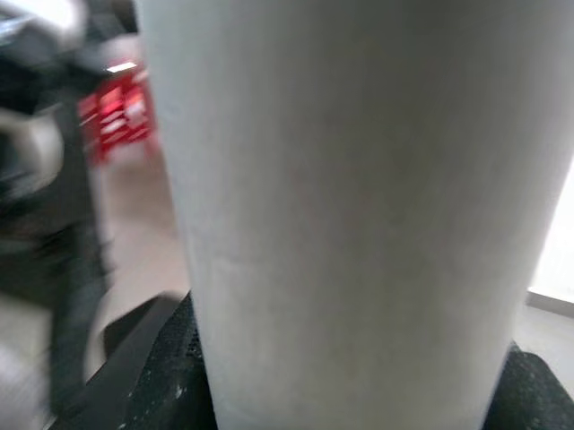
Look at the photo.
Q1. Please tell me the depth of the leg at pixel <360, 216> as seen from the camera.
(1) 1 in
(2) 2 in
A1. 2

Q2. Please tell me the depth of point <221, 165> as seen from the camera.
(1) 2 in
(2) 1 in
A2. 1

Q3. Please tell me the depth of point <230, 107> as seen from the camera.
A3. 2 in

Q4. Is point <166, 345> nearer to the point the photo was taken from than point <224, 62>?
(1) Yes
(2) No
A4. 2

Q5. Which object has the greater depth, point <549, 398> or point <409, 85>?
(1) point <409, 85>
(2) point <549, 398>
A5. 2

